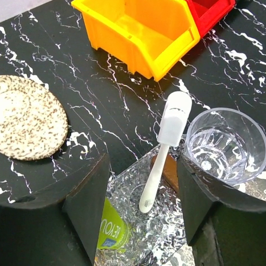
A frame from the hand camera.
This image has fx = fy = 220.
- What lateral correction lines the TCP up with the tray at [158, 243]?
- Right by 1.8cm
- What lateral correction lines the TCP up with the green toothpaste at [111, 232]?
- Left by 2.2cm
